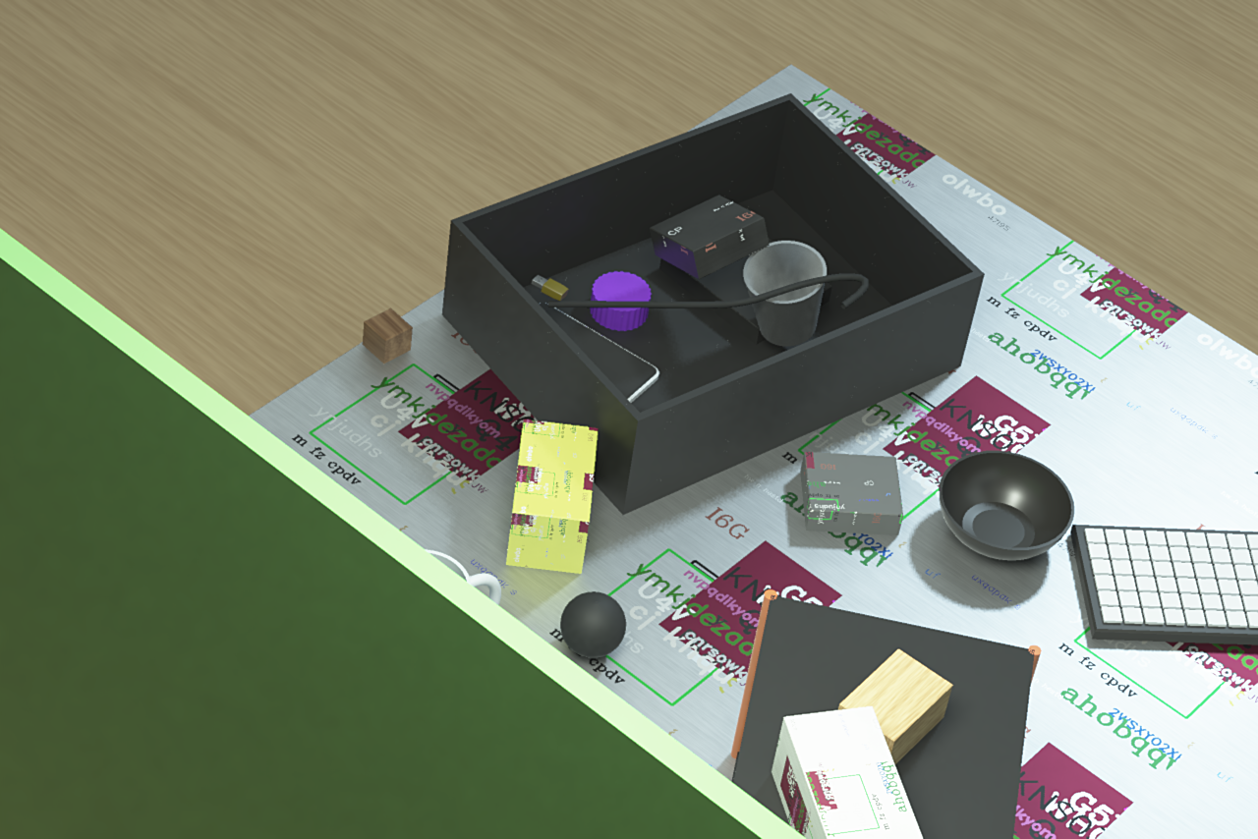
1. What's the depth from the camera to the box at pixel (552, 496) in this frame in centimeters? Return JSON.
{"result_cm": 272}
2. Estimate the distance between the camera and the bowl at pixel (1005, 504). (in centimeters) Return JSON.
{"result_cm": 287}
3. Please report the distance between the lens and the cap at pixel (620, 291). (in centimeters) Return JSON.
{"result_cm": 298}
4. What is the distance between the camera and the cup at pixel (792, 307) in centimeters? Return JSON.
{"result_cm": 289}
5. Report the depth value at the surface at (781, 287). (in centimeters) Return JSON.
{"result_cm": 289}
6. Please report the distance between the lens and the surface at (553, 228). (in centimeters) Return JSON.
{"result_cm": 297}
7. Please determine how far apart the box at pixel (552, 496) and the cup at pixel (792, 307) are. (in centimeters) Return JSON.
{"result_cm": 33}
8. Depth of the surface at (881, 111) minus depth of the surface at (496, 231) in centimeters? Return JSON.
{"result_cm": 181}
